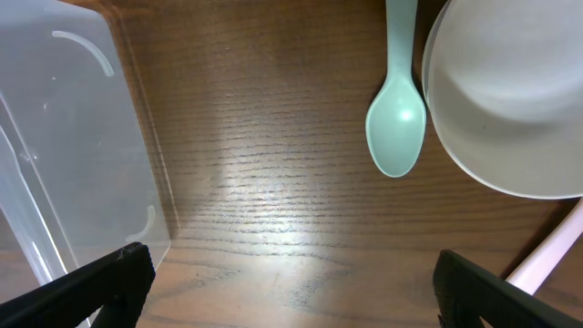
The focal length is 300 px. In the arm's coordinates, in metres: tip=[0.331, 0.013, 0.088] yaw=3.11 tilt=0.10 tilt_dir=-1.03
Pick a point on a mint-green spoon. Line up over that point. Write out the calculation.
Mint-green spoon: pixel (395, 117)
Spot straight below the gripper: (298, 164)
Gap right in the picture: about 0.054 m
Gap up in the picture: about 0.034 m
Picture right, in the arm's axes = (cos(yaw), sin(yaw)) = (cos(3.11), sin(3.11)) = (-1.000, 0.032)
Picture up, in the arm's axes = (-sin(yaw), cos(yaw)) = (-0.032, -1.000)
Move = gap right * picture right + gap up * picture up = 0.054 * (-1.000, 0.032) + 0.034 * (-0.032, -1.000) = (-0.055, -0.032) m
Goal = tip + move = (0.331, 0.013) + (-0.055, -0.032) = (0.276, -0.019) m
Length of the move = sqrt((-0.055)^2 + (-0.032)^2) = 0.064 m
Lined up already (within 0.02 m)? 0.064 >= 0.02, so no
